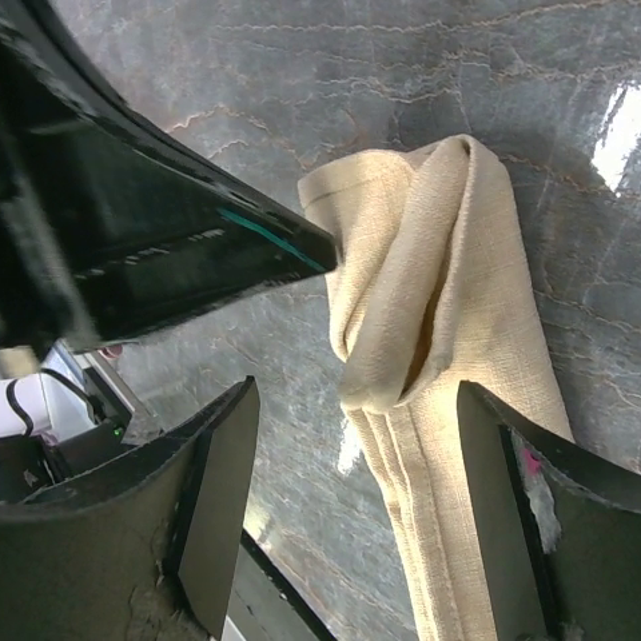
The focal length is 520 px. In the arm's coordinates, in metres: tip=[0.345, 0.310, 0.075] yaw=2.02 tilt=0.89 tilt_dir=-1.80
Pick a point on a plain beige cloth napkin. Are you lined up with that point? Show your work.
Plain beige cloth napkin: at (430, 294)
Where the gripper would land if lowered vertically: (357, 394)
Offset right in the picture ≈ 0.007 m
Offset up in the picture ≈ 0.026 m
Picture right, in the arm's axes = (cos(yaw), sin(yaw)) = (cos(2.02), sin(2.02)) = (-0.434, 0.901)
Picture up, in the arm's axes = (-sin(yaw), cos(yaw)) = (-0.901, -0.434)
Move = offset right × picture right + offset up × picture up = 0.007 × (-0.434, 0.901) + 0.026 × (-0.901, -0.434) = (-0.026, -0.005) m
Target = tip + move = (0.345, 0.310) + (-0.026, -0.005) = (0.319, 0.305) m
Distance to move = √((-0.026)² + (-0.005)²) = 0.026 m
Lined up (within 0.02 m)? 0.026 ≥ 0.02, so no
